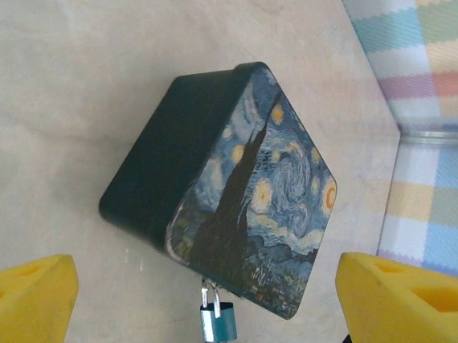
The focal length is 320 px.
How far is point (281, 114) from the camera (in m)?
0.21
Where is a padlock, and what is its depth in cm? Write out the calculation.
Position in the image: (218, 320)
Edges: (201, 315), (234, 311)
Size in the image = √((234 − 201)² + (315 − 311)²) = 33 px
Real size ≈ 2.4 cm
Depth = focal length × real size / size in the image = 320 × 2.4 / 33 = 23.3 cm
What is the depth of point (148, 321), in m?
0.24
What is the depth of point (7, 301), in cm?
6.4
